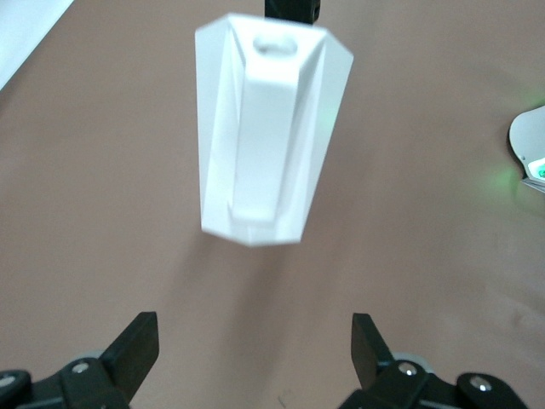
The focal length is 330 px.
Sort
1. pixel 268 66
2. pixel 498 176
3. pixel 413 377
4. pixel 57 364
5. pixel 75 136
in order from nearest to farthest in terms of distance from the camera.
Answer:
pixel 413 377
pixel 268 66
pixel 57 364
pixel 75 136
pixel 498 176

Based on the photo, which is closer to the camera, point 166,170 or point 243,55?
point 243,55

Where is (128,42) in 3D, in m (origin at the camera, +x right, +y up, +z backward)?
(-0.290, 0.327, -0.645)

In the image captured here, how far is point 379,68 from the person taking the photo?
0.70 meters

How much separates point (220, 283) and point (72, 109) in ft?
1.36

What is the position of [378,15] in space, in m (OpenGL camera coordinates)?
(0.233, 0.433, -0.737)

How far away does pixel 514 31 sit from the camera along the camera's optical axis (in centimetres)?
77.4

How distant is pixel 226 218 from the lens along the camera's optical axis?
0.886ft

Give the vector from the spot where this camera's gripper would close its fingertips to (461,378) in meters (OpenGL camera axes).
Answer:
(0.067, 0.010, 0.064)

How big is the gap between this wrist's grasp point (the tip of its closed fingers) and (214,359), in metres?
0.42

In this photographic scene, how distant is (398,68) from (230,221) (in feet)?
2.03

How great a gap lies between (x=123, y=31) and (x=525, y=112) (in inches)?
33.64

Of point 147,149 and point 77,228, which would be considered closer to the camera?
point 77,228

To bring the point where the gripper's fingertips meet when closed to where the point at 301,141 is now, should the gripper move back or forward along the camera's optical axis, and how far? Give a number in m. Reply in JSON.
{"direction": "forward", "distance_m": 0.085}

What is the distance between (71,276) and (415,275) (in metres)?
0.59

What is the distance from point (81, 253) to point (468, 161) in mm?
750

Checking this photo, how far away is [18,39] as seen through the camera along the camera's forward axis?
616 mm

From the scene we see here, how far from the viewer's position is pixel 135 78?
2.061 feet

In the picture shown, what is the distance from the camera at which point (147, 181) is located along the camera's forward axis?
22.98 inches

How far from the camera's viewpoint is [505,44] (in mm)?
760

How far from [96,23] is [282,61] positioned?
2.025 ft

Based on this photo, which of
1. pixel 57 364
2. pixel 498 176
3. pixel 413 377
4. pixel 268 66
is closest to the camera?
pixel 413 377

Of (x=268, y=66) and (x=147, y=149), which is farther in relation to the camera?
(x=147, y=149)

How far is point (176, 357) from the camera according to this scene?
522 mm

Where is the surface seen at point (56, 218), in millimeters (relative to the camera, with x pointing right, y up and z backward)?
(-368, -17, -550)

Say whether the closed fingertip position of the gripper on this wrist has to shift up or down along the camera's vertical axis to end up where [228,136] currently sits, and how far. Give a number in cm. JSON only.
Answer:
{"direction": "up", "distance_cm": 11.6}

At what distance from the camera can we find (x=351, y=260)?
593 mm
